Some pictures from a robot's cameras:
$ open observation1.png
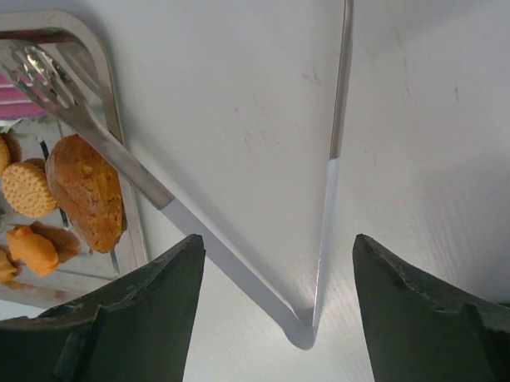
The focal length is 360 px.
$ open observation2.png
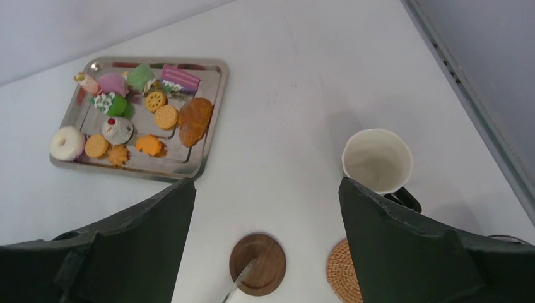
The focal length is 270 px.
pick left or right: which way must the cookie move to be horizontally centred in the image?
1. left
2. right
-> 2. right
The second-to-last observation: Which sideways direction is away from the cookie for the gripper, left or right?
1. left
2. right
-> 2. right
